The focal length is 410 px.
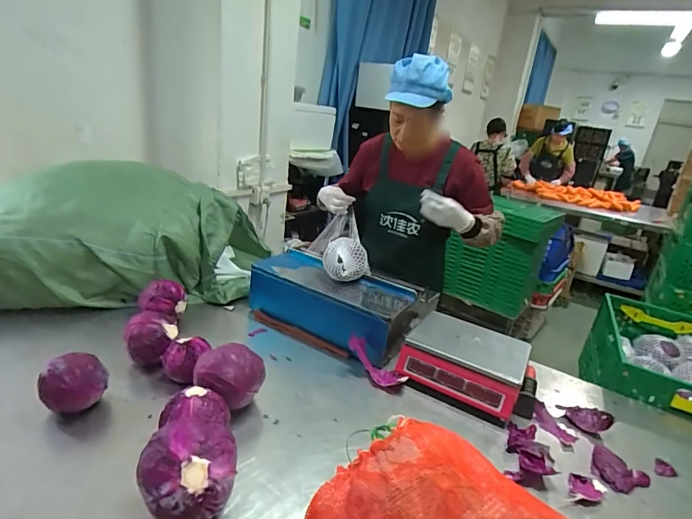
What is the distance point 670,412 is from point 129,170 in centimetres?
179.7

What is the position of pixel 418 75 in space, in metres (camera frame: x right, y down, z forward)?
(0.207, -0.524, 1.165)

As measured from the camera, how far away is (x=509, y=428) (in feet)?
3.089

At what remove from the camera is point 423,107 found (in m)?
1.194

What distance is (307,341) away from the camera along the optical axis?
117.8 centimetres

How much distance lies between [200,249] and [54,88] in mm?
992

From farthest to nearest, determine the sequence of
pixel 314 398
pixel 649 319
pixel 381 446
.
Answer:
pixel 649 319
pixel 314 398
pixel 381 446

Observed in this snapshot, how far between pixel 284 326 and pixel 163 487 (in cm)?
64.3

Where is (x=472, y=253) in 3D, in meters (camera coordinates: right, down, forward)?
(0.683, -0.030, 2.208)

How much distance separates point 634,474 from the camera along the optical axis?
2.831ft

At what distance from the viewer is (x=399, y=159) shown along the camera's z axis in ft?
4.457

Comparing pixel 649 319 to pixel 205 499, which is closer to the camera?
pixel 205 499

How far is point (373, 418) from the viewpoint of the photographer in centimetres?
93.2

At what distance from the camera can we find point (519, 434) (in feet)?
3.019

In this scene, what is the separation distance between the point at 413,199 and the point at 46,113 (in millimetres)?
1521

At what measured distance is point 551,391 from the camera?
3.598ft

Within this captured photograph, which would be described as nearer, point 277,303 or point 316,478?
point 316,478

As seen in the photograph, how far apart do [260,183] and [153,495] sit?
150.0cm

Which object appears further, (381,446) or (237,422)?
(237,422)

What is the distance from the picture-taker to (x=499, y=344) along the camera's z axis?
3.592 feet

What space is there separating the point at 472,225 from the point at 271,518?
0.924m

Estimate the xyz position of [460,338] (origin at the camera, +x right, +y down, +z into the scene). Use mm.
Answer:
(308, 211, 1098)

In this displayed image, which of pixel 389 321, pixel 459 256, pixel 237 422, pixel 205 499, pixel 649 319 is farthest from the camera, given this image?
pixel 459 256
